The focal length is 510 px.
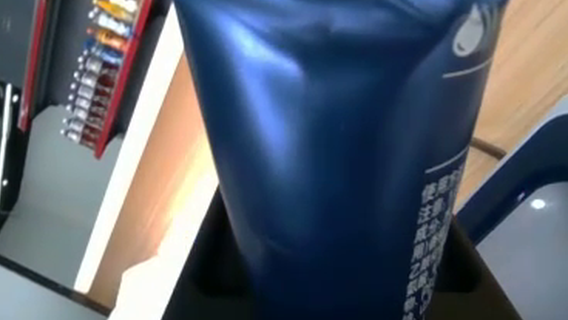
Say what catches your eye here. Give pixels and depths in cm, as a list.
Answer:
- tube (348, 116): 5.0 cm

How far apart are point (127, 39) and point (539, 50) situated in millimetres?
1885

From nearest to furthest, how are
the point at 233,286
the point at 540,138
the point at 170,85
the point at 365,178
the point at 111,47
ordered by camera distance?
the point at 365,178 → the point at 233,286 → the point at 540,138 → the point at 170,85 → the point at 111,47

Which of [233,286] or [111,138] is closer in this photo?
[233,286]

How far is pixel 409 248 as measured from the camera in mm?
61

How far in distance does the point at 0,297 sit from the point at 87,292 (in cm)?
10.6

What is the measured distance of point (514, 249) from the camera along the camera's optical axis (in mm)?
131

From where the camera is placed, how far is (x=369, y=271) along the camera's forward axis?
6.2 centimetres

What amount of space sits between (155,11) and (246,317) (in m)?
1.963

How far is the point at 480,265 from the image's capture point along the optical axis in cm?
8.7

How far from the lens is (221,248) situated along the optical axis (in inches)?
3.54

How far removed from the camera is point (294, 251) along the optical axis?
0.199ft

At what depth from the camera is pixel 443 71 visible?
5.0cm

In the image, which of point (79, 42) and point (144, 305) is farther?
point (79, 42)

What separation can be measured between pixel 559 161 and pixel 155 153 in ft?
1.249

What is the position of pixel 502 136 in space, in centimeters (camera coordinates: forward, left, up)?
(25.6, -11.0, 1.2)

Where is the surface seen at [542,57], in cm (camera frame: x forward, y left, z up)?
(25.0, -12.7, 5.0)

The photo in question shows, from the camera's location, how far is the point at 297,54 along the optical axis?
4.8 cm
